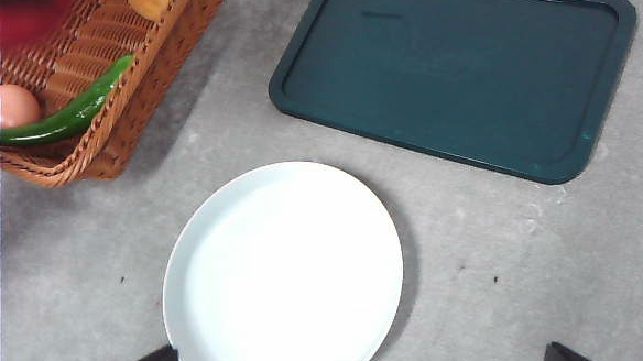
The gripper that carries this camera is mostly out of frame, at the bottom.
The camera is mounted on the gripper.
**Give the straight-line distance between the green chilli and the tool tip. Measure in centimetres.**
approx 40.5 cm

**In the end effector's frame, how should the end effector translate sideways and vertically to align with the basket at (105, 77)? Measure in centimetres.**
Shift 21.6 cm left and 4.8 cm up.

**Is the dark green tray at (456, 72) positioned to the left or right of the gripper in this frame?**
I'd say right.

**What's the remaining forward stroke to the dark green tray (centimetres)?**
32.3 cm ahead.

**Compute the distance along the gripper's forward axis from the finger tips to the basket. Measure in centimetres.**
Something like 33.9 cm.

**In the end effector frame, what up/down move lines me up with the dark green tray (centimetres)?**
The dark green tray is 5.4 cm up.

